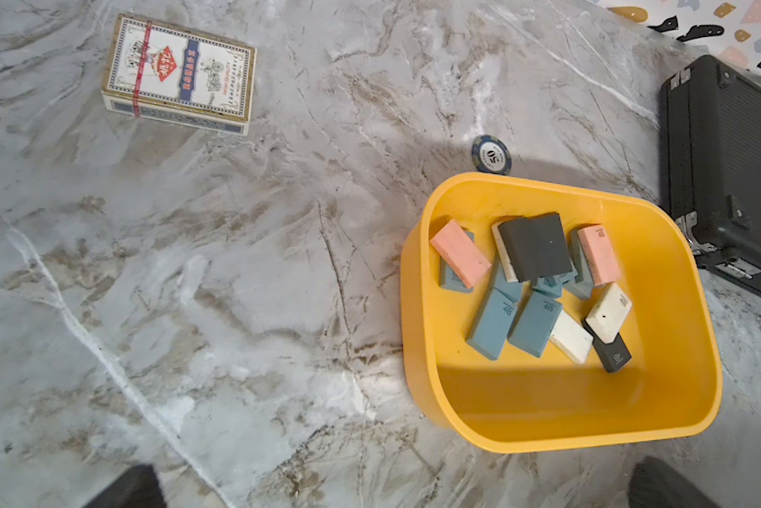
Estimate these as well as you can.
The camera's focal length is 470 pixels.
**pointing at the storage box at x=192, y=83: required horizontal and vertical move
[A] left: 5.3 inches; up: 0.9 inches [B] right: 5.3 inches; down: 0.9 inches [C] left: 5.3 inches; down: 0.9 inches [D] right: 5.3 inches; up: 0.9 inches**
[A]

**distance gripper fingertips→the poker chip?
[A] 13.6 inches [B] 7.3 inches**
[A]

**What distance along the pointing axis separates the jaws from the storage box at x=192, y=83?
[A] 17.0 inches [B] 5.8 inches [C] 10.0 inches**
[C]

